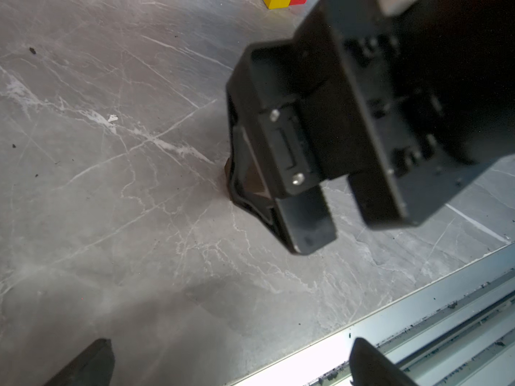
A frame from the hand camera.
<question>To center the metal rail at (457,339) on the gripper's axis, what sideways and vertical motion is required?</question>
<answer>Move 7.9 inches right and 4.0 inches down.</answer>
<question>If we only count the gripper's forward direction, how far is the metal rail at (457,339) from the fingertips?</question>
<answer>Roughly 3.2 inches ahead of the tips.</answer>
